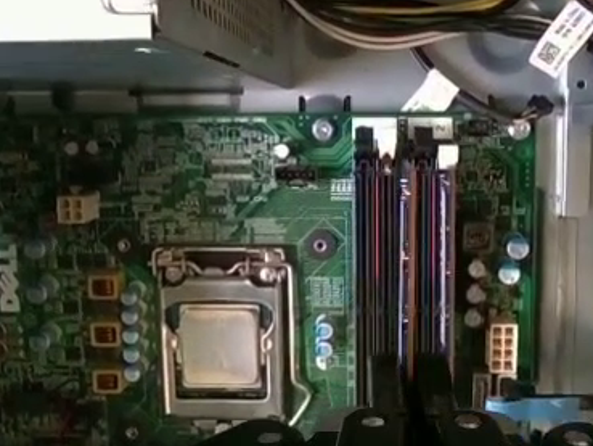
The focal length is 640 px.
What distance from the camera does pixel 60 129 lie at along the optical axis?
24.6 cm

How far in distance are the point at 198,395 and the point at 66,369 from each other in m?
0.05

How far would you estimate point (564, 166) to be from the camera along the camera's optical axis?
0.758 ft

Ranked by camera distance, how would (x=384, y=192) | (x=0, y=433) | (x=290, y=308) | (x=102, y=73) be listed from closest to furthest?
1. (x=102, y=73)
2. (x=384, y=192)
3. (x=290, y=308)
4. (x=0, y=433)

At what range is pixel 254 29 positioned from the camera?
171mm

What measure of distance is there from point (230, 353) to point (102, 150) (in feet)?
0.30

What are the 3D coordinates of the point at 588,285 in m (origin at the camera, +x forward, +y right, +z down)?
(0.248, 0.118, 0.026)

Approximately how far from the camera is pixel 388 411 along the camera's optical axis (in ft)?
0.41

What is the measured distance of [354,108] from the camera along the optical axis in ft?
0.79

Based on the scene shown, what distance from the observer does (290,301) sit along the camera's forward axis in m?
0.24

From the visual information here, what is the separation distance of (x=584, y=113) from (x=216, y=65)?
0.14 m

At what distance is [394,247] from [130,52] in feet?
0.44

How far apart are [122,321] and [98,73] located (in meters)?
0.11

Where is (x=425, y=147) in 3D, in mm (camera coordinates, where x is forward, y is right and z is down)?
(215, 44, -26)

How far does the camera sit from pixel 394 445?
0.351 feet

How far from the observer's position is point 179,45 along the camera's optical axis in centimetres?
10.5

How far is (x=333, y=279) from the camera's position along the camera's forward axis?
24.3 centimetres

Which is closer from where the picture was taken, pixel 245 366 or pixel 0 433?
pixel 245 366

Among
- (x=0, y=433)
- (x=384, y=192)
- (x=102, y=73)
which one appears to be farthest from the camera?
(x=0, y=433)

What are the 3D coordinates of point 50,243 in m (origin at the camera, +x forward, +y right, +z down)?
(0.252, -0.093, 0.008)

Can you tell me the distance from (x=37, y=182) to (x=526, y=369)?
200 mm

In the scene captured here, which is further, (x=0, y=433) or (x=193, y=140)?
(x=0, y=433)
